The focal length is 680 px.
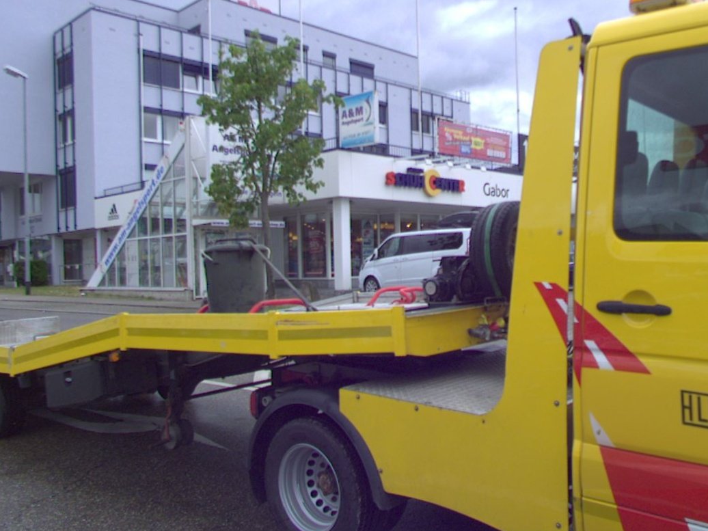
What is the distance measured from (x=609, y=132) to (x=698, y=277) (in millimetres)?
588

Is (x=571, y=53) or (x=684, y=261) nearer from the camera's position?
(x=684, y=261)

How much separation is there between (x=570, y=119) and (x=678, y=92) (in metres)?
0.52

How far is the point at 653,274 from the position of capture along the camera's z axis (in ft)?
7.18

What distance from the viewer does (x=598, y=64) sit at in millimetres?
2379

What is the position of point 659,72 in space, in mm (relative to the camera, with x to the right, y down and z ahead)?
(1081, -663, 2316)

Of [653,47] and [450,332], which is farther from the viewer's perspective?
[450,332]

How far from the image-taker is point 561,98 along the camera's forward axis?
251cm

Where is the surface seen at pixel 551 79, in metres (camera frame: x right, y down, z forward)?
(0.75, -0.68, 2.51)

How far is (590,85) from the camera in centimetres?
240

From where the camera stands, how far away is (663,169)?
87.7 inches

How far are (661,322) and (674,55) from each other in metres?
0.84

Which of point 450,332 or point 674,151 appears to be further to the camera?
point 450,332

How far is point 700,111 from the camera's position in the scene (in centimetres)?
207

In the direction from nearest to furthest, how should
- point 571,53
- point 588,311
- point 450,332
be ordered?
point 588,311, point 571,53, point 450,332

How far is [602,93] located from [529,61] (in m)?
0.33

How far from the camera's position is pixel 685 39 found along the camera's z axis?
2.17 metres

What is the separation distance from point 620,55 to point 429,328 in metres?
1.62

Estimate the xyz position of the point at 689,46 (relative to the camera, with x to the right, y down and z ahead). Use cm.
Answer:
(111, -70, 216)

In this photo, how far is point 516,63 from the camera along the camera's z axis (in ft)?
8.58

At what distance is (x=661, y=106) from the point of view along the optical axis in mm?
2194

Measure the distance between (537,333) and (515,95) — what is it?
1.49 m

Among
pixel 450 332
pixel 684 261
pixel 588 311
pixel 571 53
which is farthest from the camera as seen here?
pixel 450 332
